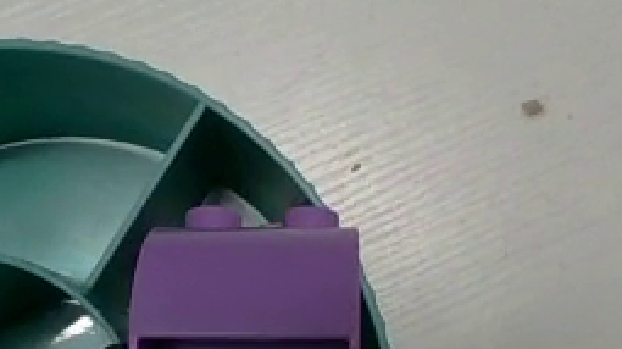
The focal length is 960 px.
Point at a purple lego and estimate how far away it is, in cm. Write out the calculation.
Location: (242, 311)
Edges: (130, 345), (359, 345)
Size in pixels = 359 − 130 = 229 px
Physical size ≈ 3.4 cm
Distance = focal length × physical size / size in pixels = 960 × 3.4 / 229 = 14.3 cm
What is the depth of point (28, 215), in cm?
22.8
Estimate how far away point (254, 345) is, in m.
0.141
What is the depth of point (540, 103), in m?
0.282
